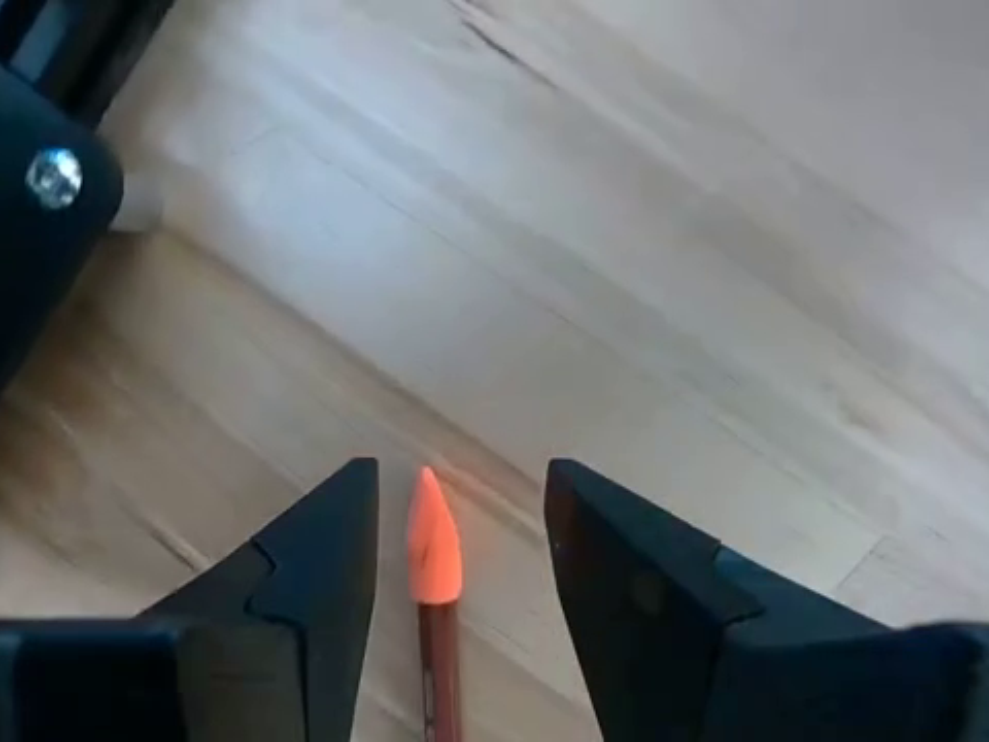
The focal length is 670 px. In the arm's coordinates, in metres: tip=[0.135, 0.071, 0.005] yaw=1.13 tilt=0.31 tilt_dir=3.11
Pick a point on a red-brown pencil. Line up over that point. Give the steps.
Red-brown pencil: at (433, 532)
Where the gripper would land: (478, 466)
Error right in the image ≈ -0.009 m
Error up in the image ≈ -0.012 m
Image right, in the arm's axes = (cos(yaw), sin(yaw)) = (cos(1.13), sin(1.13)) = (0.427, 0.904)
Image up, in the arm's axes = (-sin(yaw), cos(yaw)) = (-0.904, 0.427)
Move = error right · image right + error up · image up = -0.009 · (0.427, 0.904) + (-0.012) · (-0.904, 0.427) = (0.007, -0.013) m
Target = tip + move = (0.135, 0.071) + (0.007, -0.013) = (0.142, 0.058) m
Distance to move = √(0.007² + (-0.013)²) = 0.015 m
Lined up already (within 0.02 m)? 0.015 < 0.02, so yes
